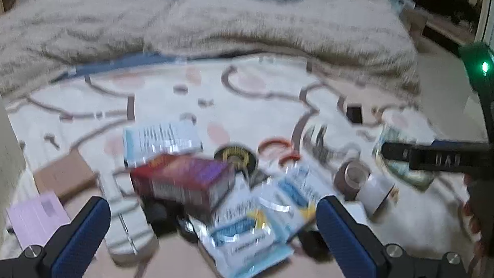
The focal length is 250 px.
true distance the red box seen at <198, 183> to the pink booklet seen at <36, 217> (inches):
6.9
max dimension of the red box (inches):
3.8
